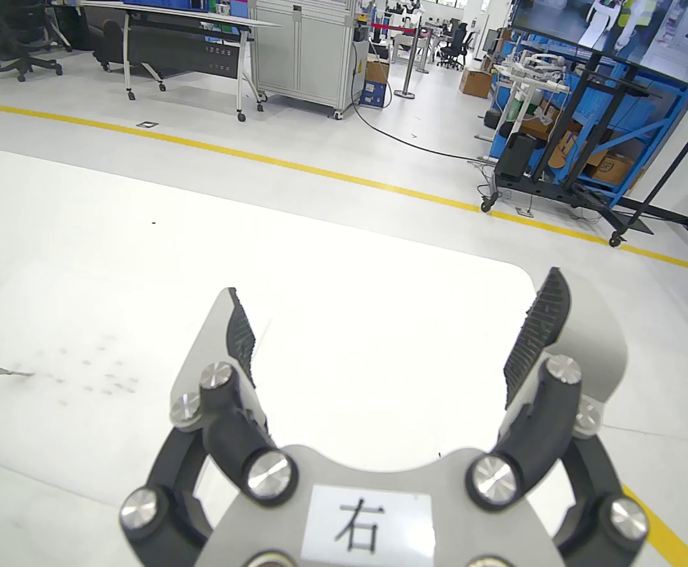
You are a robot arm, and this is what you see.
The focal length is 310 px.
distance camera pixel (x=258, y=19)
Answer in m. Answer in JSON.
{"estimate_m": 2.416}

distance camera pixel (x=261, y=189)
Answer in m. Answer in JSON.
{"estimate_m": 1.853}

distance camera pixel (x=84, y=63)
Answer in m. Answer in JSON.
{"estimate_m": 3.414}

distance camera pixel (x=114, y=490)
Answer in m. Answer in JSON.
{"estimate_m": 0.233}

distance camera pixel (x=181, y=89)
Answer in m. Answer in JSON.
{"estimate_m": 3.053}

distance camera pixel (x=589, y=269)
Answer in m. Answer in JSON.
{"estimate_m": 1.590}

